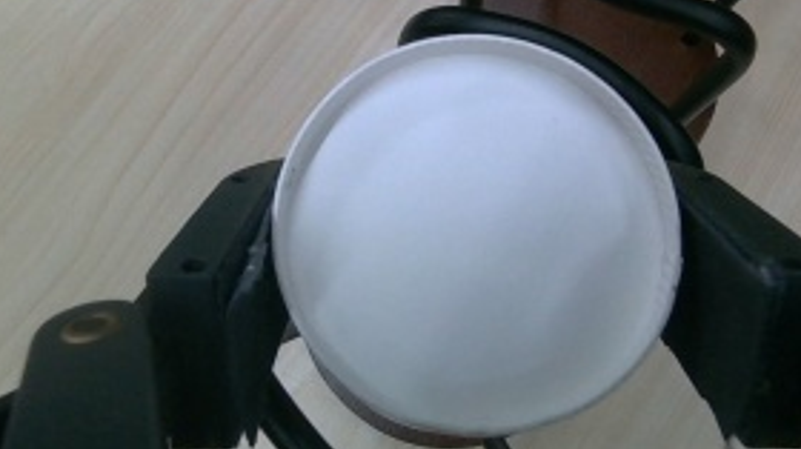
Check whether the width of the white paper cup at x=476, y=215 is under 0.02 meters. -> No.
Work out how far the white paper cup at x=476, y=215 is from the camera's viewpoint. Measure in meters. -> Looks like 0.082 meters.
